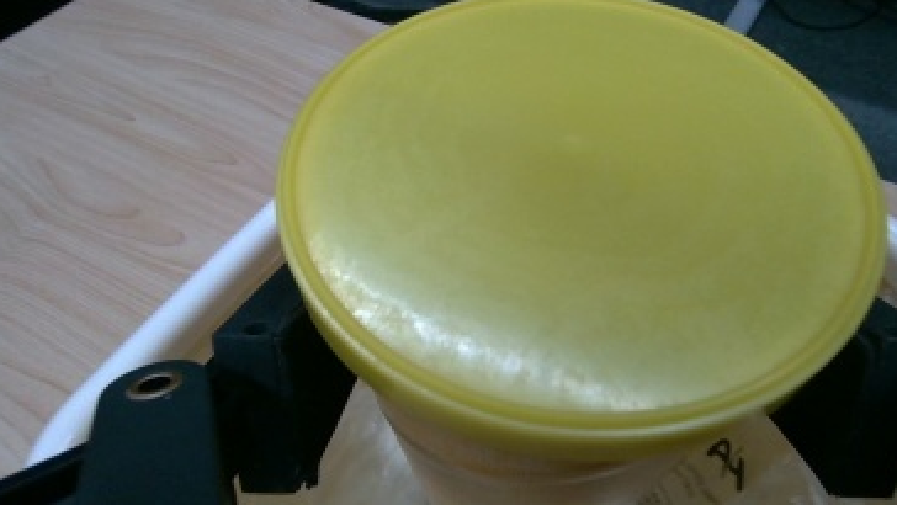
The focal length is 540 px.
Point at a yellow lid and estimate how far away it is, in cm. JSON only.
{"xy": [582, 208], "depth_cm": 7.0}
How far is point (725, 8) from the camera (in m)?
1.53
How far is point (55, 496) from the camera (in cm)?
6.2
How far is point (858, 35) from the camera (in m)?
1.45
